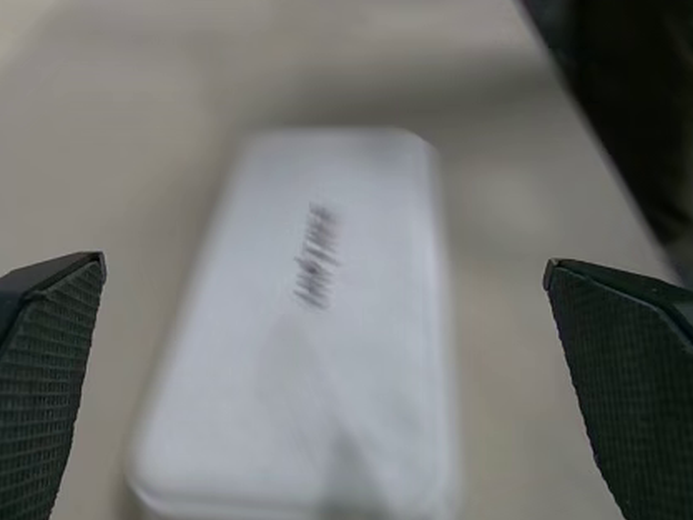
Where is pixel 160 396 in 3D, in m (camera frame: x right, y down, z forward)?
(-0.057, 0.042, 0.197)

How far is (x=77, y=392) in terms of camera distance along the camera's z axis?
3.48 inches

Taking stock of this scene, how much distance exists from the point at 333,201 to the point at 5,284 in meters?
0.20

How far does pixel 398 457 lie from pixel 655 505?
0.11 meters

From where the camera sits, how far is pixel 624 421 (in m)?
0.09

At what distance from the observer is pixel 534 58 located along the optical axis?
443mm

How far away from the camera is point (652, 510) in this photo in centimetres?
7.9

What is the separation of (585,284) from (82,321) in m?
0.07

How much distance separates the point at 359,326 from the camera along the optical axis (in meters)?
0.22

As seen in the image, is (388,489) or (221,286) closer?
(388,489)

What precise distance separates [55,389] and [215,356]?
133 mm

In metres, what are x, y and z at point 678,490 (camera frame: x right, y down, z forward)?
(0.035, 0.025, 0.074)

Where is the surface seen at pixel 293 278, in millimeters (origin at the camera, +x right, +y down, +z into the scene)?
(-20, 7, 239)

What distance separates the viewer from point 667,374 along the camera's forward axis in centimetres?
7.6

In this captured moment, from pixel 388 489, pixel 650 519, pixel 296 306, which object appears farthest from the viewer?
pixel 296 306

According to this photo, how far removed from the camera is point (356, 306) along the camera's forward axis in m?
0.23

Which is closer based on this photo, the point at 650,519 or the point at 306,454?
the point at 650,519

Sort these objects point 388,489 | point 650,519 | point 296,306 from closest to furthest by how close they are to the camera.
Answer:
point 650,519 < point 388,489 < point 296,306

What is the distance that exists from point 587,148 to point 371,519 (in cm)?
25.1

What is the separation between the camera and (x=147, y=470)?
177 mm

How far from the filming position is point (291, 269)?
24.3cm

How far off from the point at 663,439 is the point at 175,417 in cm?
14.5

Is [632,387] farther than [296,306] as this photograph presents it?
No
